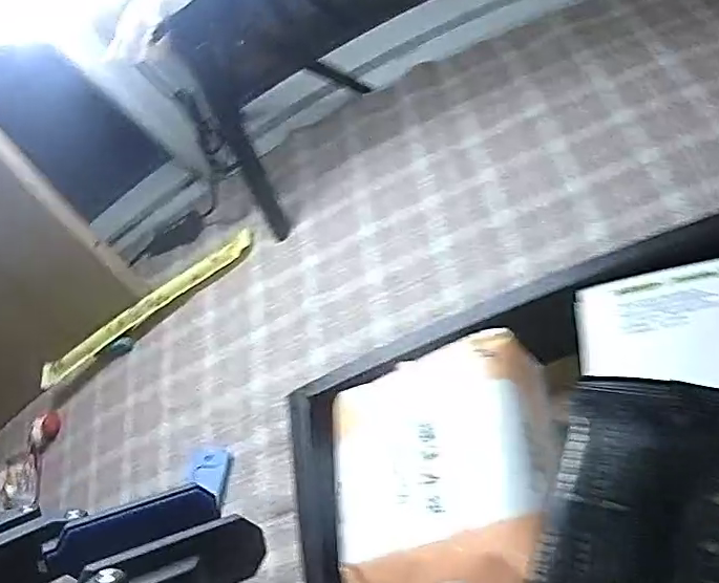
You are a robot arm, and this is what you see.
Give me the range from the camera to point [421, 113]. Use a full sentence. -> The camera depth at point [421, 113] is 18.9 inches.
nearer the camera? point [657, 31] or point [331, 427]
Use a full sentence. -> Comparing point [657, 31] and point [331, 427], the smaller distance from the camera belongs to point [331, 427].
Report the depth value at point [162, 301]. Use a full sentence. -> In camera coordinates, point [162, 301] has a depth of 20.9 inches.
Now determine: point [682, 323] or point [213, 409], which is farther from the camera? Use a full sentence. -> Between point [682, 323] and point [213, 409], the one lying at greater depth is point [213, 409].
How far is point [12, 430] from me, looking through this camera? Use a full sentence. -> The distance between the lens and point [12, 430] is 24.4 inches.
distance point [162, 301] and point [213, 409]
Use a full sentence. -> The distance separating point [162, 301] and point [213, 409] is roughly 5.5 inches.
